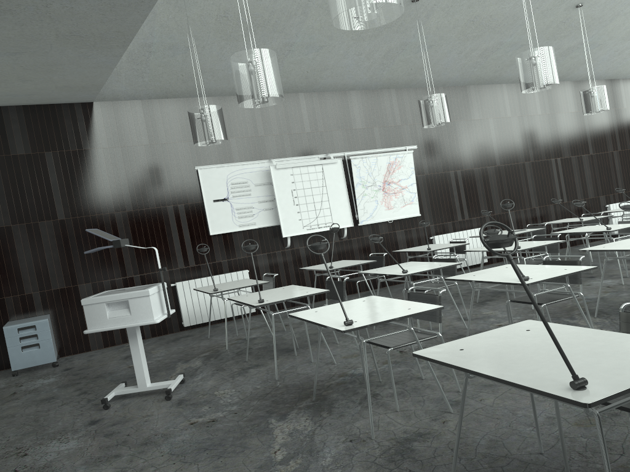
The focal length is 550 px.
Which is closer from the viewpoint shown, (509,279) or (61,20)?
(61,20)

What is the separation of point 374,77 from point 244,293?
3974 mm

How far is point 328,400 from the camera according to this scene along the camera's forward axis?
3907 mm

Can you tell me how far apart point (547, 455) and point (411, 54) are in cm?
683

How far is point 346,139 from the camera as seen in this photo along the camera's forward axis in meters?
8.79

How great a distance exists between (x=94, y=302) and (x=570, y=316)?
431 cm

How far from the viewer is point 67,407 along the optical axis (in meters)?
4.72

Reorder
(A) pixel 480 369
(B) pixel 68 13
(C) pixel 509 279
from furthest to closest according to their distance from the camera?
(C) pixel 509 279
(B) pixel 68 13
(A) pixel 480 369

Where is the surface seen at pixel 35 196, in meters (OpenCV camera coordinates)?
(-3.54, -0.50, 6.92)

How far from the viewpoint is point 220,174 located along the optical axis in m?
7.87

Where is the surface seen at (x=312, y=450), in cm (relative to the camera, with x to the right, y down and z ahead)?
(-1, 123, 312)

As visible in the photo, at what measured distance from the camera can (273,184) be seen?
26.2 feet

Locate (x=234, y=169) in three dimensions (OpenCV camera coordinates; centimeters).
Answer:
(-117, -97, 796)

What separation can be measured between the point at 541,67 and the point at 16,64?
461cm

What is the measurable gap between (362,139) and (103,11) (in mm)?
6330

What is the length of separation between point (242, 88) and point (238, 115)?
407cm

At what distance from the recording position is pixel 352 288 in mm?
8712

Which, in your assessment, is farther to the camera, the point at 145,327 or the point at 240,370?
the point at 145,327

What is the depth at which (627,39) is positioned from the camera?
9794 mm

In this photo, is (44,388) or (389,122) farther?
(389,122)

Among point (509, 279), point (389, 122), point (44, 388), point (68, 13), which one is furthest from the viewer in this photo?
point (389, 122)

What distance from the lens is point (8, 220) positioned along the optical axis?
22.3 ft

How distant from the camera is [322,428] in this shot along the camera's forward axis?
342 cm
